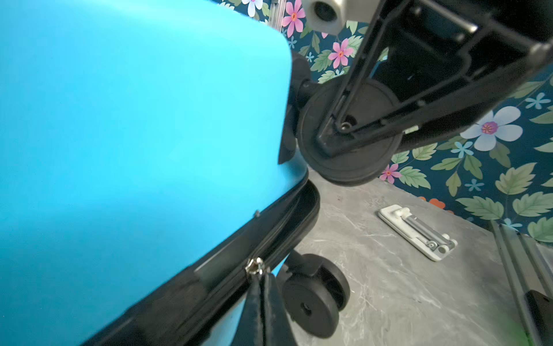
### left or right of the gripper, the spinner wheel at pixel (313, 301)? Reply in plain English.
In this image, the spinner wheel at pixel (313, 301) sits on the gripper's right.

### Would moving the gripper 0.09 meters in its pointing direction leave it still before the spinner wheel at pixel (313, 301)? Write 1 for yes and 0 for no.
0

